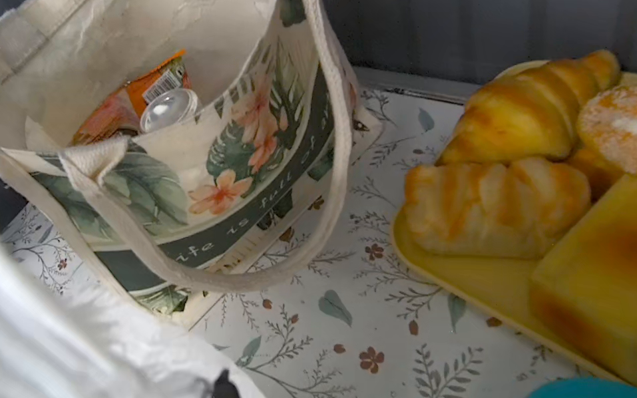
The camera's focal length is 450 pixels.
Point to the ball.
I'd need a view that shows the ball, and this one doesn't.

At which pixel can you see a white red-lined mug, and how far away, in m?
I don't see a white red-lined mug.

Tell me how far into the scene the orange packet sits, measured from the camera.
0.382m

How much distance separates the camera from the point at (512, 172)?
0.349m

